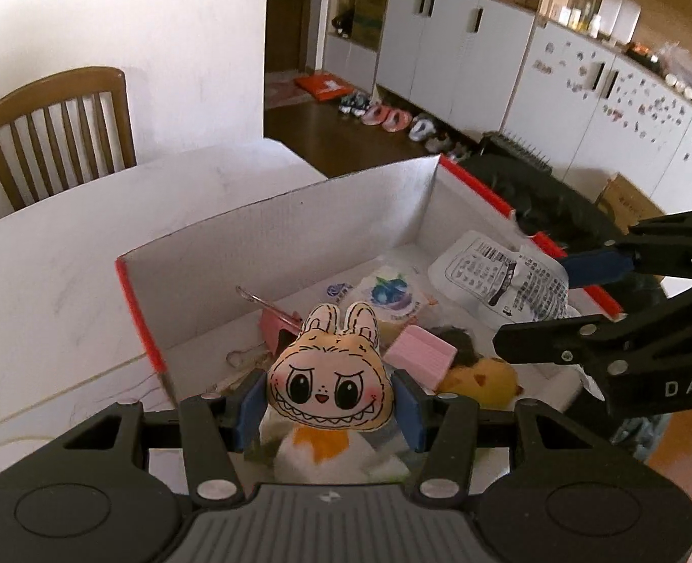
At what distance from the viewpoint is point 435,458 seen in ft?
0.229

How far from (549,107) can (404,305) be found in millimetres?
1680

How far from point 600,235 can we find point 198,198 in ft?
1.680

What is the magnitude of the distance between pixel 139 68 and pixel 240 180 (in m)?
0.748

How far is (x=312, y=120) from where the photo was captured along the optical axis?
220.3 cm

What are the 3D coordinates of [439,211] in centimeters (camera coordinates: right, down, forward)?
(8.8, -6.6, 34.7)

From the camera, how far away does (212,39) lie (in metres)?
0.887

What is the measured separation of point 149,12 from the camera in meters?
0.713

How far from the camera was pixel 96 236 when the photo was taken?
346mm

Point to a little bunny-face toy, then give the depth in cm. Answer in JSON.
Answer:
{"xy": [329, 385], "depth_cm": 13.1}

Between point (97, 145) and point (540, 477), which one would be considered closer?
point (540, 477)

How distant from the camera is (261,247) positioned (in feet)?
0.879

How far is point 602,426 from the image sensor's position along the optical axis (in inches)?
14.03

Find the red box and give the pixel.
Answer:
(141, 305)

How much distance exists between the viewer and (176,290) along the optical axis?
240 millimetres

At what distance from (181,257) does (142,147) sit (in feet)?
3.296

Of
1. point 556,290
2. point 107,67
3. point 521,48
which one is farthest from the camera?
point 521,48

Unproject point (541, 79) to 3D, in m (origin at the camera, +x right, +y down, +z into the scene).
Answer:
(0.913, -0.930, 1.405)

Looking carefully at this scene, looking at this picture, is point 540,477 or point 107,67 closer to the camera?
point 540,477
